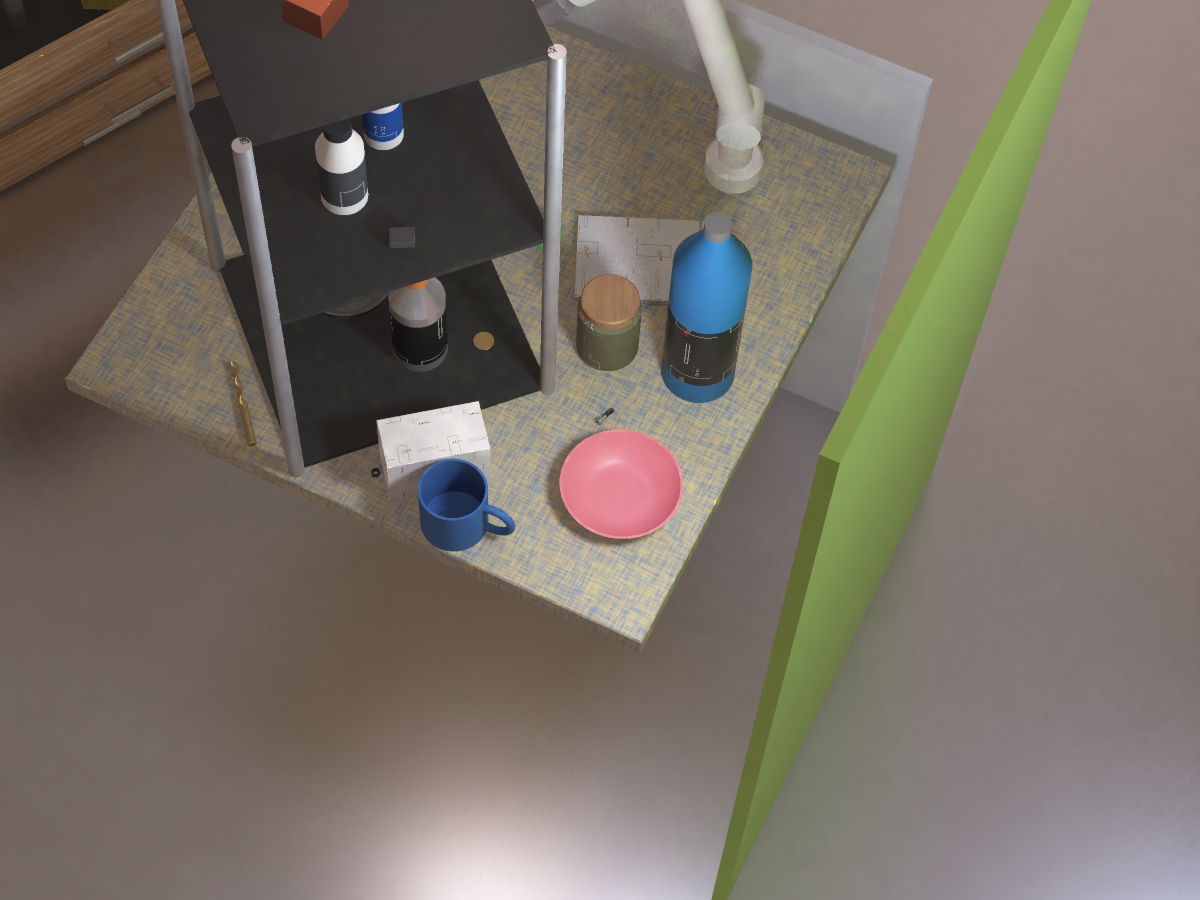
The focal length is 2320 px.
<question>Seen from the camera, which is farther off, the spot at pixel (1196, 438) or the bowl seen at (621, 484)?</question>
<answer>the spot at pixel (1196, 438)</answer>
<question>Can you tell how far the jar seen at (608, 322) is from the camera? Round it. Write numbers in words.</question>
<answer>two hundred sixty-seven centimetres</answer>
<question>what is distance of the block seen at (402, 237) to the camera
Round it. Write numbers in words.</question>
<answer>two hundred forty-five centimetres</answer>
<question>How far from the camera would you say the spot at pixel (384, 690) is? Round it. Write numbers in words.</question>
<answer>three hundred thirty centimetres</answer>
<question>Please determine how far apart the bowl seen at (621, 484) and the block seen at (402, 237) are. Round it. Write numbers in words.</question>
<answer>forty-two centimetres</answer>
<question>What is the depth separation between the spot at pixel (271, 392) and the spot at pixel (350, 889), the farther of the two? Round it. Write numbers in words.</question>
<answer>forty-three centimetres</answer>
